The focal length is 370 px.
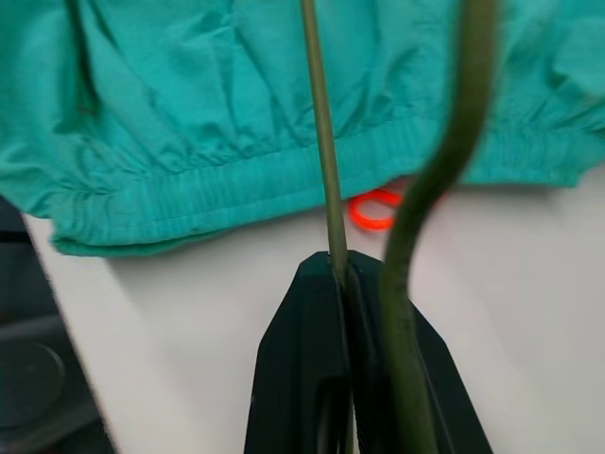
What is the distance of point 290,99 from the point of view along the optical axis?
0.476 ft

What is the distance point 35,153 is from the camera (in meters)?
0.138

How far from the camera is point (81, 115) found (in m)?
0.143

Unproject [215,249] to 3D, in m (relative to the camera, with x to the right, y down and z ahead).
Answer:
(-0.033, 0.009, 0.148)

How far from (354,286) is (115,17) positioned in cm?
14.9

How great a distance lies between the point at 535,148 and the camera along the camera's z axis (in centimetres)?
15.6

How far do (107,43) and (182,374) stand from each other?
132 millimetres

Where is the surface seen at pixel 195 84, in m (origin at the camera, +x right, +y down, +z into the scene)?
(-0.040, -0.055, 0.143)

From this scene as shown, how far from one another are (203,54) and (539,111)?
0.140 m

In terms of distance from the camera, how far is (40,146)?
0.452 feet

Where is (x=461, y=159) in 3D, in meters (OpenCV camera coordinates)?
(0.031, -0.013, 0.070)

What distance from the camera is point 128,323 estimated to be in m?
0.146

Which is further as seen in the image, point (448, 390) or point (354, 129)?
point (354, 129)

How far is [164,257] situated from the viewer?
147 millimetres

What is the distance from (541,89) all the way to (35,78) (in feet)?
0.660

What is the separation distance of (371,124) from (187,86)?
7.4 cm

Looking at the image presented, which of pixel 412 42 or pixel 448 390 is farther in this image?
pixel 412 42

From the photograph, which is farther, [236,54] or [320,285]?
[236,54]

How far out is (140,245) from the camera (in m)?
0.143

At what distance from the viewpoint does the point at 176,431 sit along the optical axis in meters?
0.139
